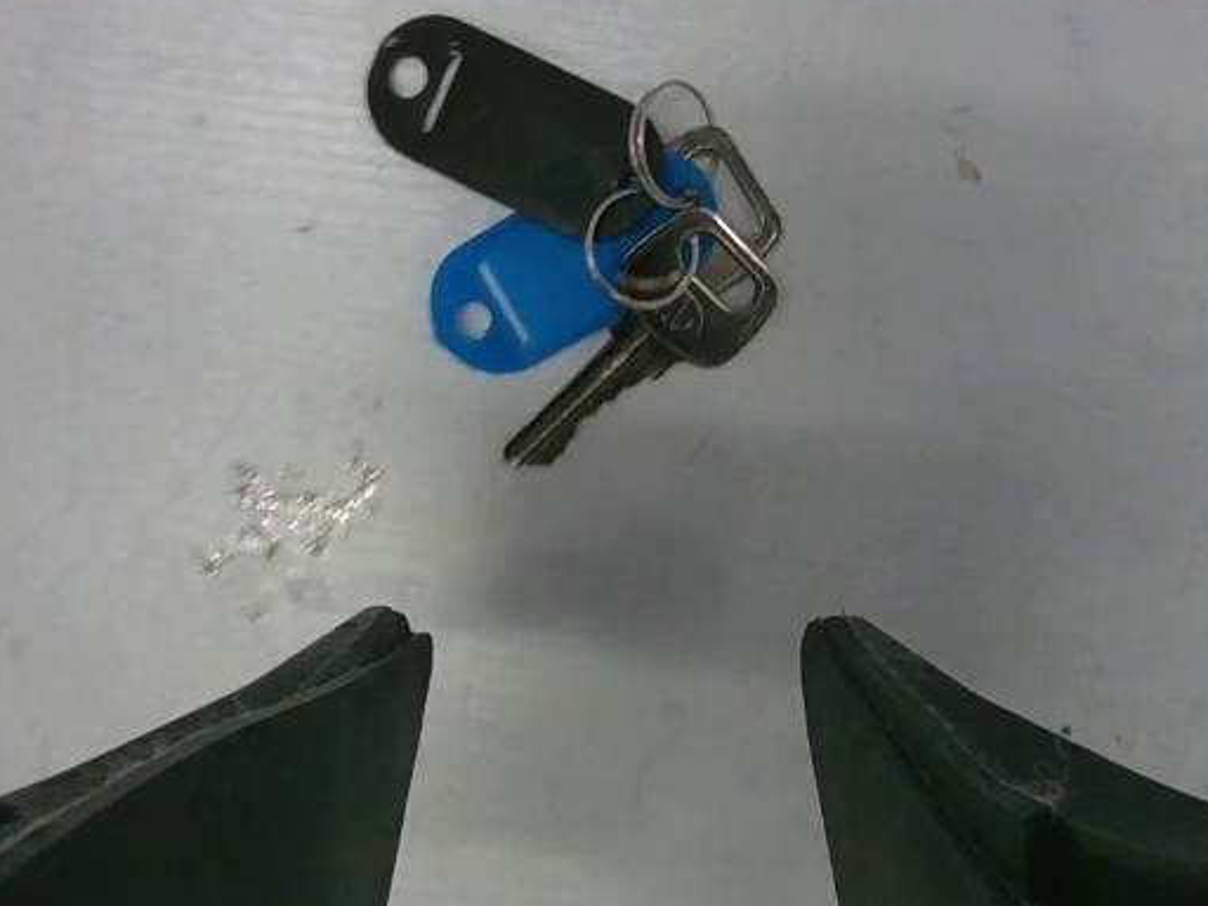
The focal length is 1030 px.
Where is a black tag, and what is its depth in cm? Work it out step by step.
Location: (508, 123)
Opposite edges: (376, 58), (625, 182)
Size in pixels = sqrt((625 - 376)^2 + (182 - 58)^2) = 278 px
Physical size: about 4.2 cm
Depth = focal length * physical size / size in pixels = 1030 * 4.2 / 278 = 15.6 cm
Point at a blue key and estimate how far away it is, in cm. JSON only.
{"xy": [515, 298], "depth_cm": 16.3}
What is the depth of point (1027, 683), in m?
0.183
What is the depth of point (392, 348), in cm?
17.0
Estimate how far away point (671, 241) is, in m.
0.160
